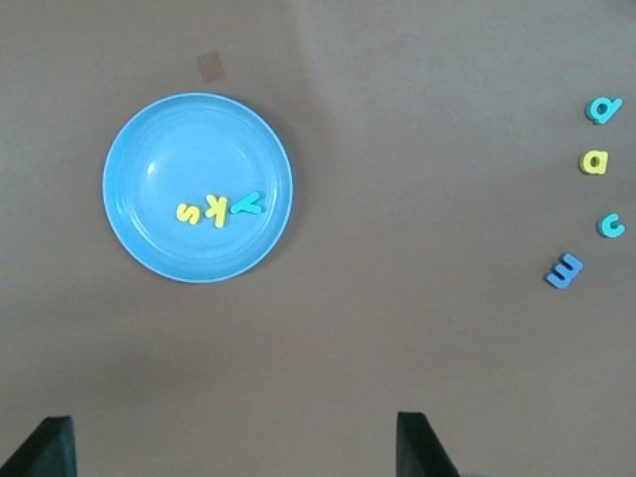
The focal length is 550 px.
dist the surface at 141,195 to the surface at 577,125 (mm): 471
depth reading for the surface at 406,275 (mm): 608
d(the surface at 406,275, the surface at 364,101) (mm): 194
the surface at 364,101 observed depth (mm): 578
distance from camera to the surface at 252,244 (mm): 579
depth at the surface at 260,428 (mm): 624
